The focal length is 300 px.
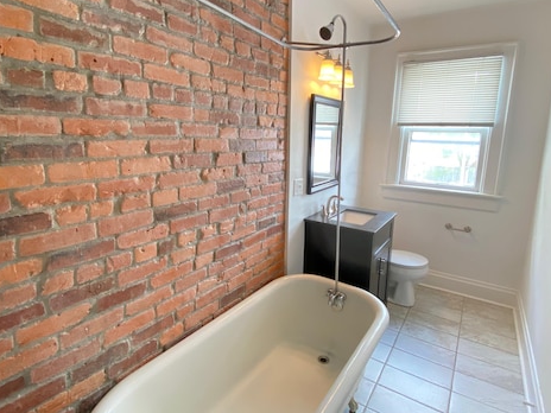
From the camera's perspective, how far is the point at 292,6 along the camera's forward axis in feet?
5.90

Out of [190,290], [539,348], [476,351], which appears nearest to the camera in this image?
[190,290]

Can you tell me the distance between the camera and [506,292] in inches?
106

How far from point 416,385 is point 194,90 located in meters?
2.11

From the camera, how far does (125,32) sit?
1054 millimetres

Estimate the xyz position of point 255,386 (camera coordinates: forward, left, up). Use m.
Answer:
(1.70, 0.10, -0.95)

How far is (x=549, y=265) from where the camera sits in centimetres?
170

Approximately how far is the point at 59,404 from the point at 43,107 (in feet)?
3.11

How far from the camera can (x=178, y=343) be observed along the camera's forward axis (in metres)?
1.42

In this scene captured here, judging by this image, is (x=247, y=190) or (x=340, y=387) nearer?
(x=340, y=387)

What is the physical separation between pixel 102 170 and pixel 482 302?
10.5 ft

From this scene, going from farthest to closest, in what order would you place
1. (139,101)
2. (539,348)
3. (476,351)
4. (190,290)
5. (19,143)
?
(476,351)
(539,348)
(190,290)
(139,101)
(19,143)

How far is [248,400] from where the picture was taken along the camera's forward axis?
162 centimetres

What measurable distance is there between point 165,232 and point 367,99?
2507 millimetres

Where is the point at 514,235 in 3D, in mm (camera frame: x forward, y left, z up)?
(2556, -2074, -241)

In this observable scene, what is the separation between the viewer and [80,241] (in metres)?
1.05

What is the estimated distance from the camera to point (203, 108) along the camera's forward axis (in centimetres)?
139

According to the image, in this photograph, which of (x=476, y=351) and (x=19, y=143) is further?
(x=476, y=351)

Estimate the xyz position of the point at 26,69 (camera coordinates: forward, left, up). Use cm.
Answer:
(85, 69, 39)

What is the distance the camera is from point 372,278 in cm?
214

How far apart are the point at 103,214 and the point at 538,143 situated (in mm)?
3025

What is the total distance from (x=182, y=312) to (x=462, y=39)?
2988 mm

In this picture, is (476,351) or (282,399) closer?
(282,399)
